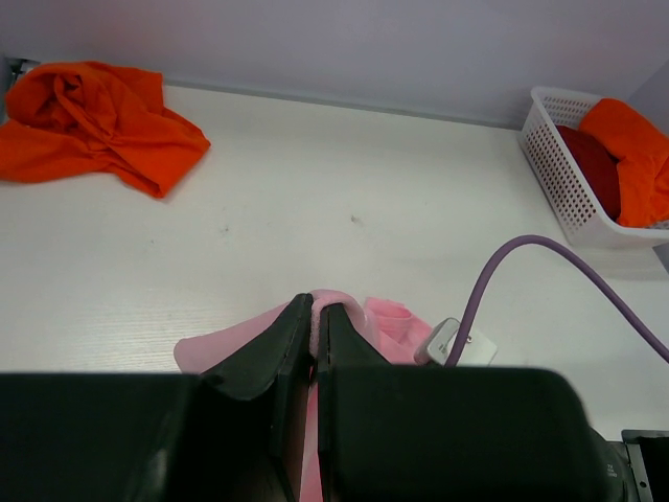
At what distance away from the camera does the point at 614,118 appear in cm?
78.7

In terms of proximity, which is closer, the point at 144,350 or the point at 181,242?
the point at 144,350

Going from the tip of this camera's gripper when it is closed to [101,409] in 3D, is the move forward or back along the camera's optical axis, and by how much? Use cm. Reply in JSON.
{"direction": "back", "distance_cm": 11.7}

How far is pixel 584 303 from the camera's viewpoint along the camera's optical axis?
2.166 feet

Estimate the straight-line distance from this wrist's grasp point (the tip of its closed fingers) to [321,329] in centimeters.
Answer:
3.7

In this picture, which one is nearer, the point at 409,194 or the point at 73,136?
the point at 73,136

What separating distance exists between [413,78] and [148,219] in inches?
21.20

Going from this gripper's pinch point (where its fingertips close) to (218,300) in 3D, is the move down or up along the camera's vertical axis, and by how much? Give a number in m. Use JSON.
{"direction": "down", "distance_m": 0.036}

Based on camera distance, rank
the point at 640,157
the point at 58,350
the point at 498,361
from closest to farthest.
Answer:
the point at 58,350, the point at 498,361, the point at 640,157

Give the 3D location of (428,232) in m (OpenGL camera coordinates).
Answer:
(0.156, 0.039, -0.650)

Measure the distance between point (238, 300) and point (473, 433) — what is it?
49.5cm

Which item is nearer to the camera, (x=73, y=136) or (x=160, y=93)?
(x=73, y=136)

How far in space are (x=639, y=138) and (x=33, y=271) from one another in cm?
98.3

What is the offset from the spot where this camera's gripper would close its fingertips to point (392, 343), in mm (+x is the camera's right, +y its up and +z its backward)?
(86, -95, -380)

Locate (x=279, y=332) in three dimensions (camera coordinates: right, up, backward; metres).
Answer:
(-0.013, -0.019, -0.106)

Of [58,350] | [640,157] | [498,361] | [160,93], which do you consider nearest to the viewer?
[58,350]

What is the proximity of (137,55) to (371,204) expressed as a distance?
1.461 ft

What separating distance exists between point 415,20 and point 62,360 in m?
0.695

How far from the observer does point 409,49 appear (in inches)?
27.99

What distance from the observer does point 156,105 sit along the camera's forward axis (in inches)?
23.92

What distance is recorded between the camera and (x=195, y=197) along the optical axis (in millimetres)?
570

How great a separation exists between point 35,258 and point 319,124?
0.469 m

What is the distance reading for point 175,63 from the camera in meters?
0.669

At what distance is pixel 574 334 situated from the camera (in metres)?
0.621

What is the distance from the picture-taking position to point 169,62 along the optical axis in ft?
2.189

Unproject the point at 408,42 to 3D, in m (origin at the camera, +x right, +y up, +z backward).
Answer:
(0.134, 0.370, -0.697)

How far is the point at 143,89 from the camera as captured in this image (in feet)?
2.010
